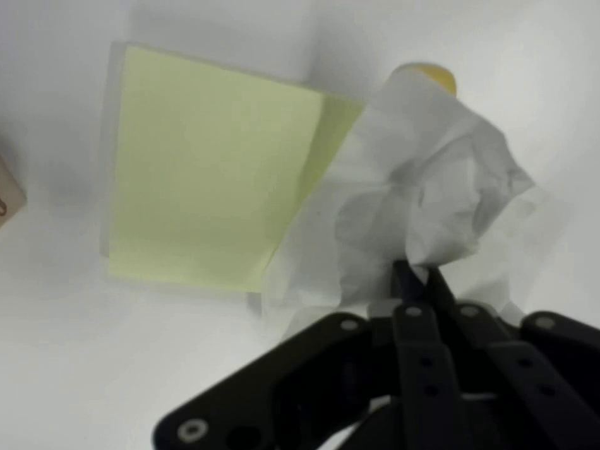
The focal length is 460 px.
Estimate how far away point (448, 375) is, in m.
0.094
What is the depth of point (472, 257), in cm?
15.7
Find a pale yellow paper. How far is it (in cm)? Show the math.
Location: (232, 134)
Endpoints: (196, 284), (245, 74)
Apparent size = √((245 - 196)² + (284 - 74)²) = 216 px
Physical size ≈ 7.7 cm
Depth = focal length · physical size / apparent size = 460 · 7.7 / 216 = 16.4 cm
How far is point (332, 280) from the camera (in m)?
0.159
